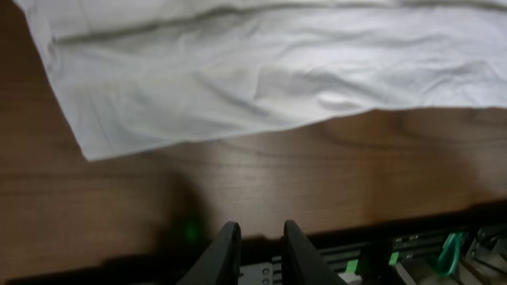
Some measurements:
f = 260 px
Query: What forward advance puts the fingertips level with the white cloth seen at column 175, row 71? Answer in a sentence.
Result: Counting only the direction the gripper points, the white cloth seen at column 175, row 71 is ahead of the jaw tips by 133 millimetres.
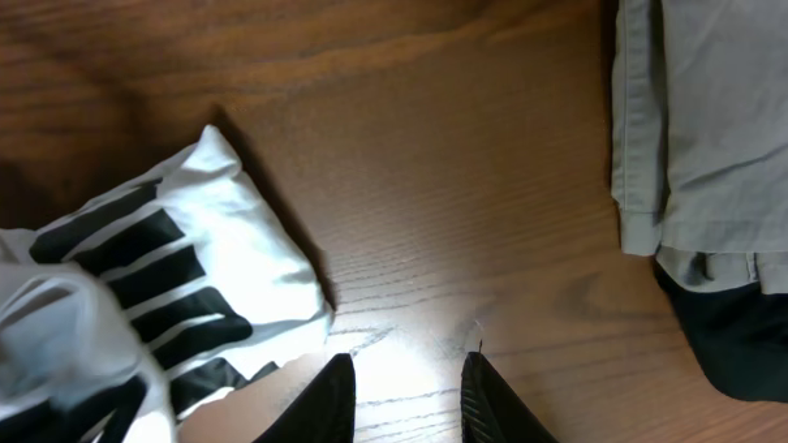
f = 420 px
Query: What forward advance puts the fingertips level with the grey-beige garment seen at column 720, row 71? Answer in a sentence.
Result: Counting only the direction the gripper points, the grey-beige garment seen at column 720, row 71 is ahead of the jaw tips by 185 millimetres.
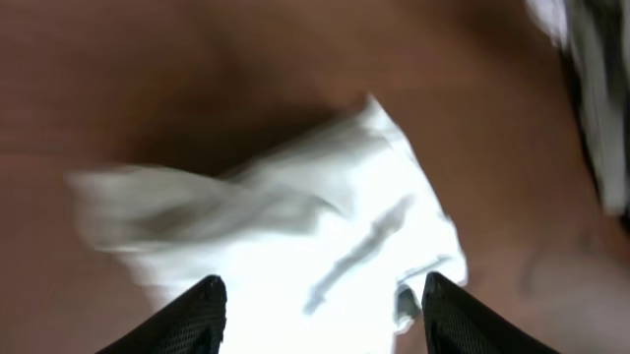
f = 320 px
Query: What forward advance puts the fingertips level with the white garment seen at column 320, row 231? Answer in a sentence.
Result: Counting only the direction the gripper points, the white garment seen at column 320, row 231 is ahead of the jaw tips by 86 millimetres.
